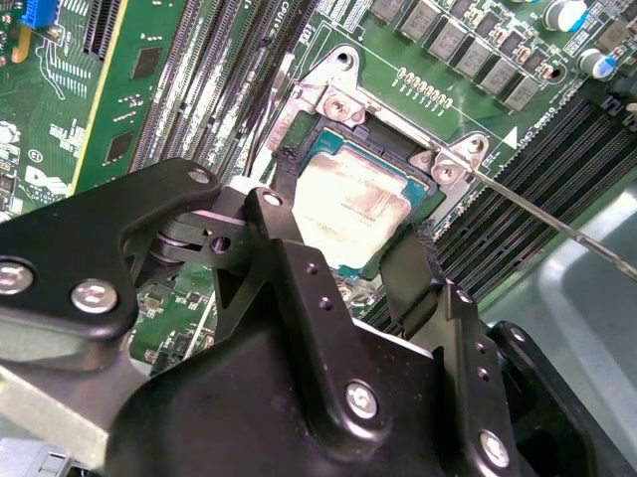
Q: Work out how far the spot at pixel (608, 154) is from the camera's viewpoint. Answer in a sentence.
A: Relative to the camera, the spot at pixel (608, 154) sits at a depth of 0.139 metres.
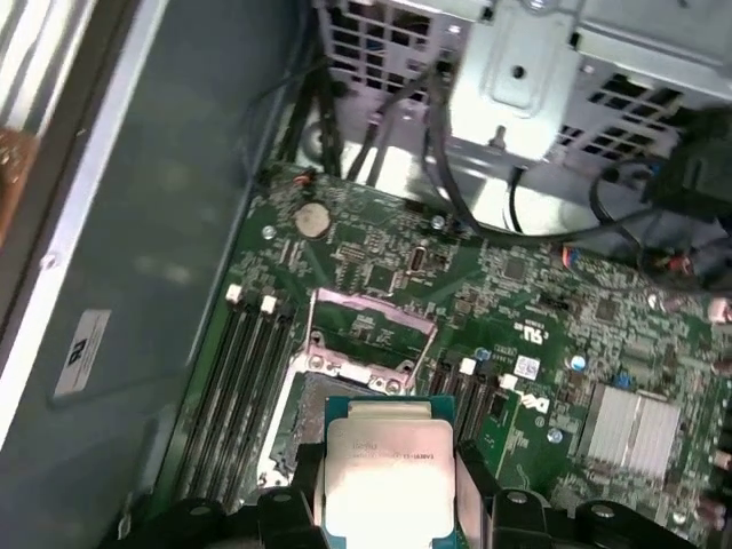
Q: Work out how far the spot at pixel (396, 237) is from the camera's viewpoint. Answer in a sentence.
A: Relative to the camera, the spot at pixel (396, 237) sits at a depth of 0.271 metres.
